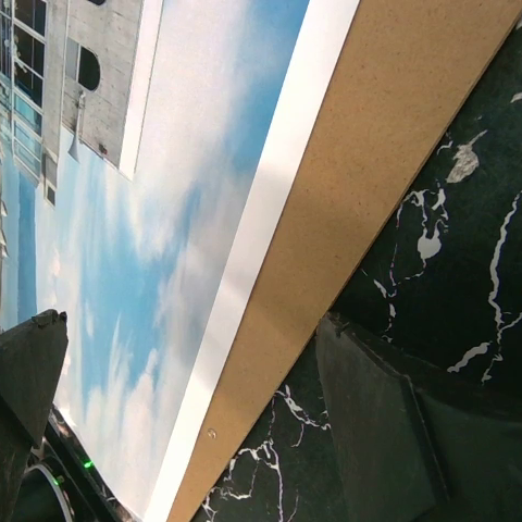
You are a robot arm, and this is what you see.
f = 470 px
I'd like the distance from the camera to the brown backing board at (360, 163). No need to be exact. Write numbers in words.
Thirteen centimetres.
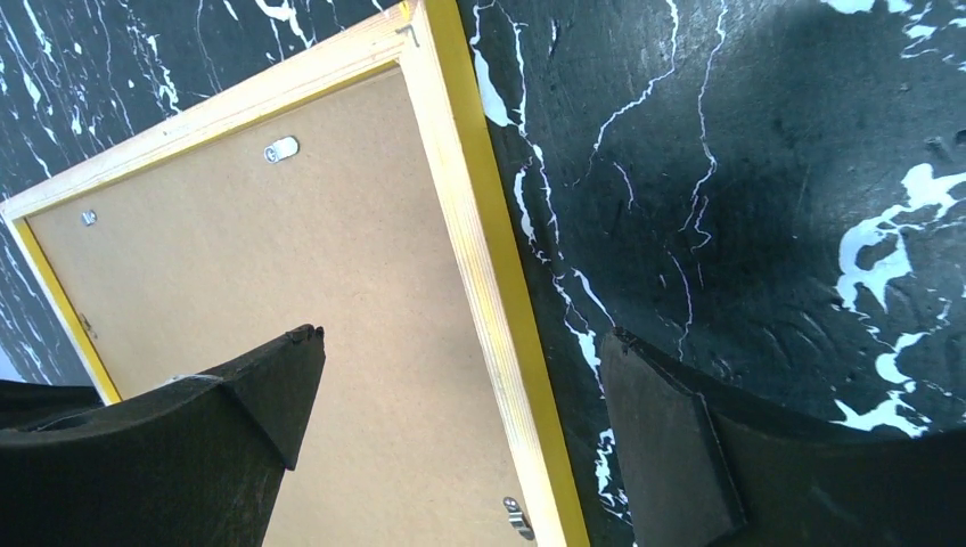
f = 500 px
I'd like the distance from the camera to the small clips. No need to be exact. Write numbers in words.
Twenty-one centimetres.
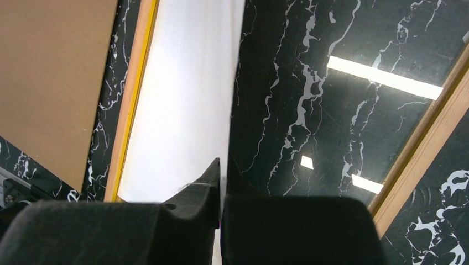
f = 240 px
I'd like the distance from the camera to the brown board at (49, 77). No need to be exact. Write numbers in words.
Thirty-eight centimetres.
